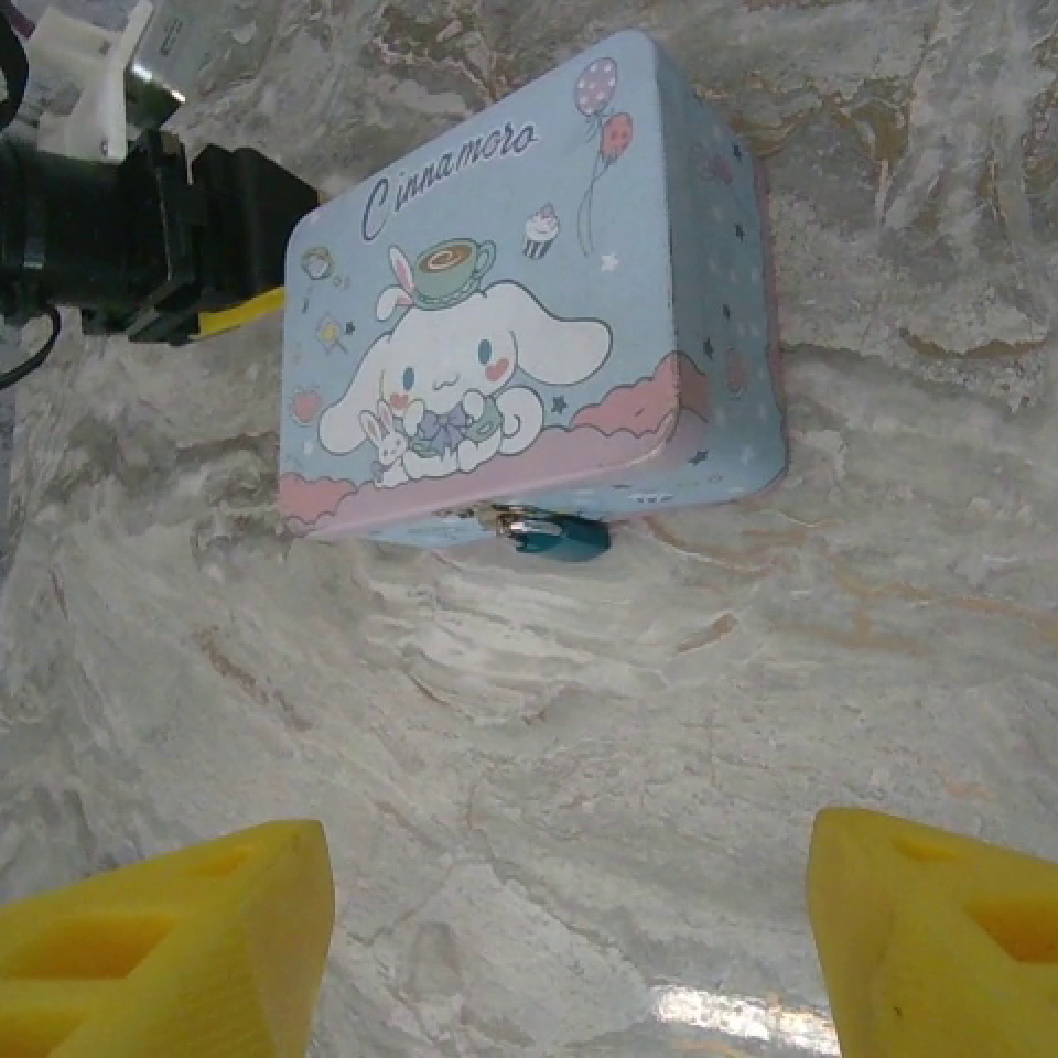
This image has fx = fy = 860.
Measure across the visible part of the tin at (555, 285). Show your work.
Actual span ≈ 18.1 cm
Opposite edges: (286, 327), (765, 253)
Apparent span = √((765 − 286)² + (327 − 253)²) = 485 px
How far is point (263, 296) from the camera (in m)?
0.33
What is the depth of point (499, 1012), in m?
0.33
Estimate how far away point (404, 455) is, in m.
0.28
